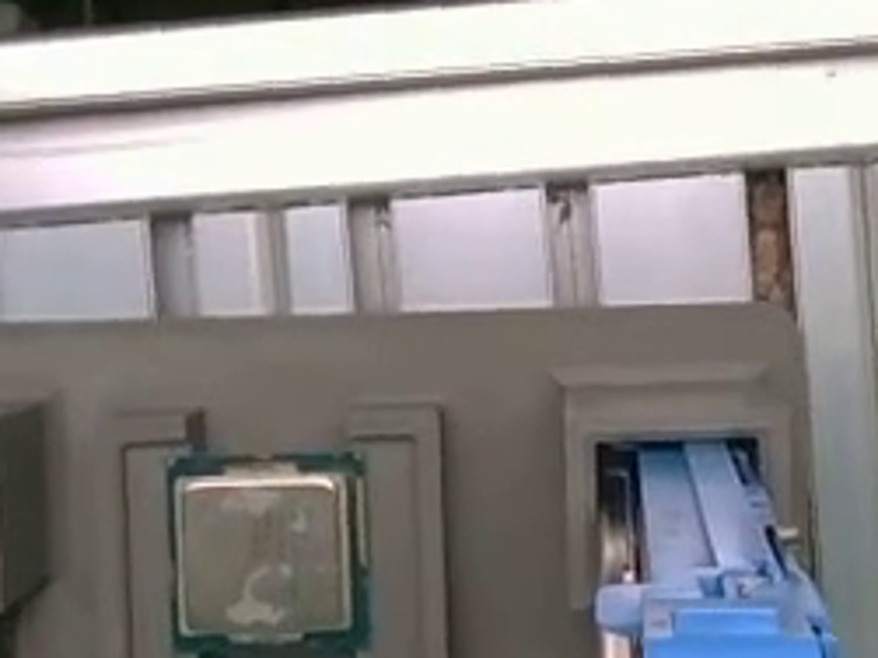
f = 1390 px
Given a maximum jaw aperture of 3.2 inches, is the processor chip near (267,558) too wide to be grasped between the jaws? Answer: no
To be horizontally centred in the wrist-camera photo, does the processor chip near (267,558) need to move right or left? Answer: right
